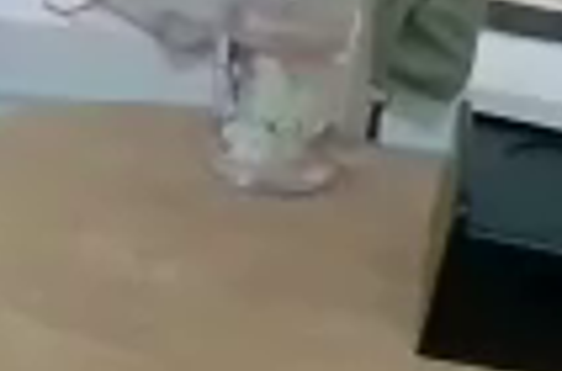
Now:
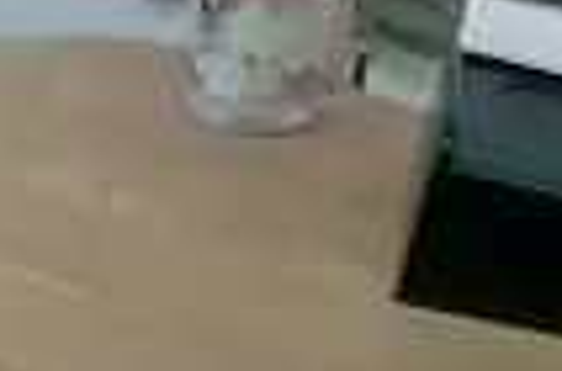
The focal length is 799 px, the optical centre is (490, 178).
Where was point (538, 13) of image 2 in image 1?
[546, 51]
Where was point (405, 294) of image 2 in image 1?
[428, 348]
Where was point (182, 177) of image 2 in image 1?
[215, 241]
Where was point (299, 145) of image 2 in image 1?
[322, 206]
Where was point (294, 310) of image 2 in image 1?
[326, 367]
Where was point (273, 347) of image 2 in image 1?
out of view
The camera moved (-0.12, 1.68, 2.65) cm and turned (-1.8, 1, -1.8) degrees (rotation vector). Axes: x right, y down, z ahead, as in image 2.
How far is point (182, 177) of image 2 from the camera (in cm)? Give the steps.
Same point in image 1: (215, 241)
Lens distortion: too large to triangulate
Depth ≈ 38.5 cm
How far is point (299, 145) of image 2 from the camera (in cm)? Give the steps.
Same point in image 1: (322, 206)
Lens distortion: small
Corrected for the turn = (322, 206) rotated by (1.8, -1, 1.8) degrees = (307, 175)
Parallax in y = 175 − 145 = 30 px
Pixels from centre = 175 − 178 = -3 px
Depth = (focal length × move down − pixels from centre × move ahead) ÷ parallax = (799 × 1.68 − (-3) × 2.65) ÷ 30 = (1342.32 − (-7.95)) ÷ 30 = 1350.27 ÷ 30 = 45.0 cm
